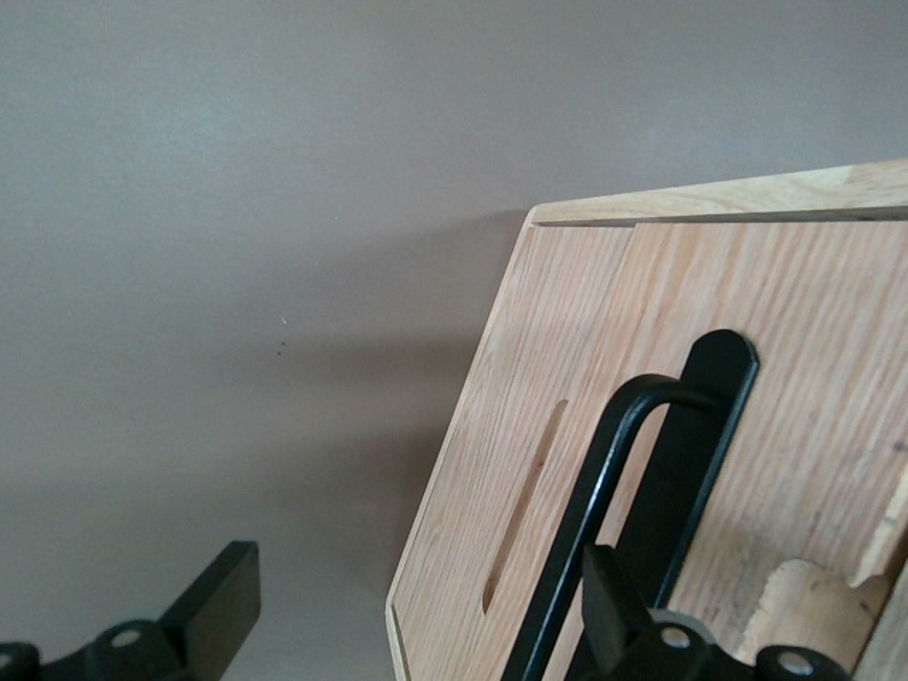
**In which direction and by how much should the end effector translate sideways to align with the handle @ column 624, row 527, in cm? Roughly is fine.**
About 7 cm right.

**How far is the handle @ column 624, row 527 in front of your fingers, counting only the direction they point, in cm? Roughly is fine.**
Approximately 3 cm.

